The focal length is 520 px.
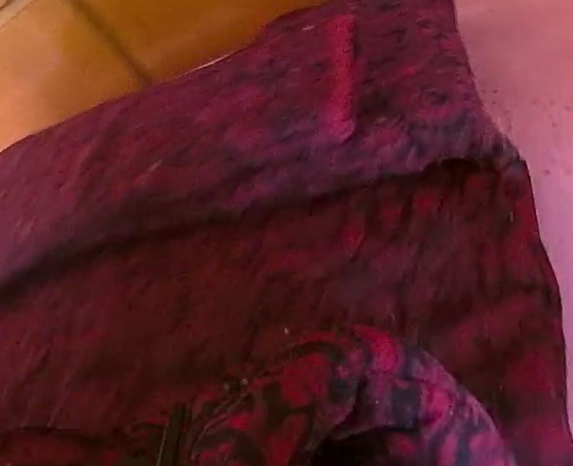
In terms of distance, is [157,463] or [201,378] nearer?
[157,463]

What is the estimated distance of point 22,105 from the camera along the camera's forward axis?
561mm

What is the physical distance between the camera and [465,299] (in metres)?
0.165

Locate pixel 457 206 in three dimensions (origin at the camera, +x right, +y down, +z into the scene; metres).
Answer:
(0.066, -0.011, 0.193)

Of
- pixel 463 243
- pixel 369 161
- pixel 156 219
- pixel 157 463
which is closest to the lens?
pixel 157 463

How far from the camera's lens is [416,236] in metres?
0.193

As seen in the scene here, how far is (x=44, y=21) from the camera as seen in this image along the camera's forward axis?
482 mm

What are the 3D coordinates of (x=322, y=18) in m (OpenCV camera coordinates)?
(0.023, -0.125, 0.283)

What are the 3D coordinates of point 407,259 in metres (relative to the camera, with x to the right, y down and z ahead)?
(0.045, 0.009, 0.188)

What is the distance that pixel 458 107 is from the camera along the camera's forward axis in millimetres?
207

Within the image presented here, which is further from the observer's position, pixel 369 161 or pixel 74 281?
pixel 74 281

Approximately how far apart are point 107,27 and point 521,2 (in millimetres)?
397

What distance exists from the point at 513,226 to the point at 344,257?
0.220 feet

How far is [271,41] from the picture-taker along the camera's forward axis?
29.0cm

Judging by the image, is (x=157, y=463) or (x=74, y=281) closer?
(x=157, y=463)

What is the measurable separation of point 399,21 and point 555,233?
0.463 ft

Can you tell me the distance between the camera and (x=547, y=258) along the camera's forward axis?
16.6 centimetres

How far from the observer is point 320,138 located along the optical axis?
0.728ft

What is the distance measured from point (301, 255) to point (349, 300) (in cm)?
3.4

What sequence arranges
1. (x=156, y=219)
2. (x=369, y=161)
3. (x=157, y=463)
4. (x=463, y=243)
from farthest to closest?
(x=156, y=219) > (x=369, y=161) > (x=463, y=243) > (x=157, y=463)

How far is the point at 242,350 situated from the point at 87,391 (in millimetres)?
85

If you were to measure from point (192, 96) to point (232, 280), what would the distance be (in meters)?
0.122

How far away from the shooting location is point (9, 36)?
49.1 cm
